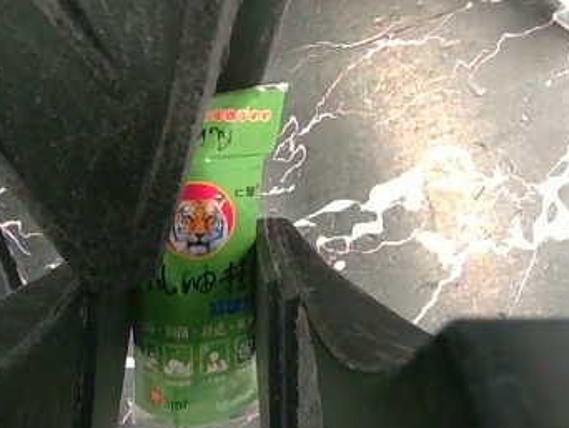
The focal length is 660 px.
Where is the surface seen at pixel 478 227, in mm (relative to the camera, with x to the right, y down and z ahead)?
(84, 5, 296)

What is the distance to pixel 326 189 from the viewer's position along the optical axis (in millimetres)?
296

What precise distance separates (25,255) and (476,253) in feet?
0.683

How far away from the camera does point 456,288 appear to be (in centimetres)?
30.1

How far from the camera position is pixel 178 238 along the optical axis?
126 mm

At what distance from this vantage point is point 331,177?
295 mm

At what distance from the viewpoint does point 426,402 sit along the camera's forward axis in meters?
0.042

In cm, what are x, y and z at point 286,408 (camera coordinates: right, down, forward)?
(0.0, 2.4, 8.4)

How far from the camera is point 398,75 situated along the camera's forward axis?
11.30 inches

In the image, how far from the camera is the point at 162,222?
0.088m

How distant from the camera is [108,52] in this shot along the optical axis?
72mm

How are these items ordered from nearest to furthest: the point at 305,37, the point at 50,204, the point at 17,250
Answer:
the point at 50,204
the point at 305,37
the point at 17,250

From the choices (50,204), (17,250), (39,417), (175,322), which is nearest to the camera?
(39,417)

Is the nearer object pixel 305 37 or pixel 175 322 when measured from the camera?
pixel 175 322

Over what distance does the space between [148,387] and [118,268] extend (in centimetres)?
4.9

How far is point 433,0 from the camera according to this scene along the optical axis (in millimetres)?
281

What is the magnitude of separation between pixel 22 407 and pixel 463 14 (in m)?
0.266

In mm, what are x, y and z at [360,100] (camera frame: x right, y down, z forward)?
(33, -50, 289)

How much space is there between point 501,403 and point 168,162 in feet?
0.183

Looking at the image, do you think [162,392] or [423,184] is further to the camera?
[423,184]

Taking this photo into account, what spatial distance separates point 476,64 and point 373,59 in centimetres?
4.4

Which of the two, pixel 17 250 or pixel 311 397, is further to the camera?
pixel 17 250
